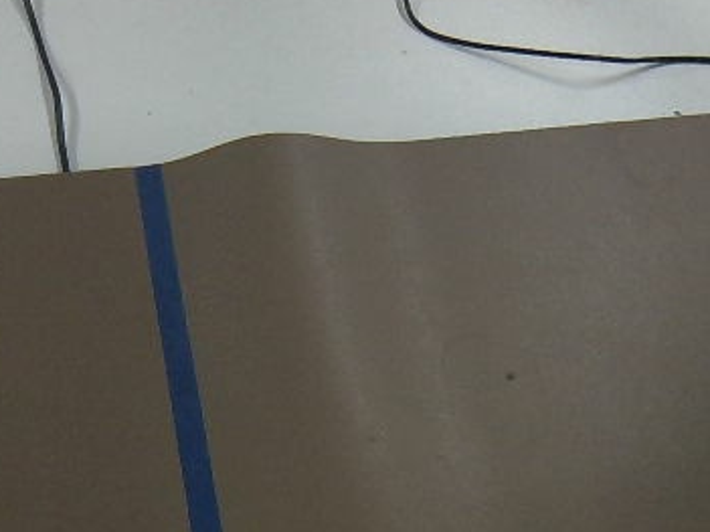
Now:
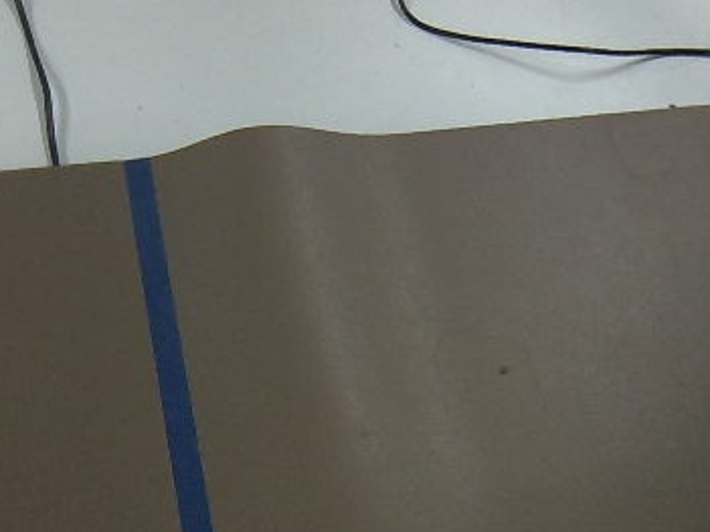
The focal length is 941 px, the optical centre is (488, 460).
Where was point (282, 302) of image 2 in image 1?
[291, 307]
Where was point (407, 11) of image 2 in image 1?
[414, 17]
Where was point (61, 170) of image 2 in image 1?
[72, 176]
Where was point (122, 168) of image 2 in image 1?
[133, 174]
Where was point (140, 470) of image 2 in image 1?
[151, 473]
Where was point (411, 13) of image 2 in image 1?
[418, 19]
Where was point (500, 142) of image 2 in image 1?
[507, 150]
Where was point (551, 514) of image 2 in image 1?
[557, 519]
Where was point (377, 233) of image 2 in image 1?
[385, 239]
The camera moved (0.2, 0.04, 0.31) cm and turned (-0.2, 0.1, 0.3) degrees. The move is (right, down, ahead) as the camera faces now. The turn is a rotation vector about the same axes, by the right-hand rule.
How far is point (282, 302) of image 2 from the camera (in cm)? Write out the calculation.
Same point in image 1: (291, 307)
Lens distortion: small
Corrected for the turn = (291, 307) rotated by (0.2, -0.1, -0.3) degrees = (288, 305)
Disparity in x = 288 - 282 = 6 px, too small to triangulate
Estimated depth ≈ 35.4 cm
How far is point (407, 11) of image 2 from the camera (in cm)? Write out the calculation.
Same point in image 1: (414, 17)
Lens distortion: small
Corrected for the turn = (414, 17) rotated by (0.2, -0.1, -0.3) degrees = (410, 13)
Disparity in x = 410 - 407 = 3 px, too small to triangulate
Estimated depth ≈ 56.3 cm
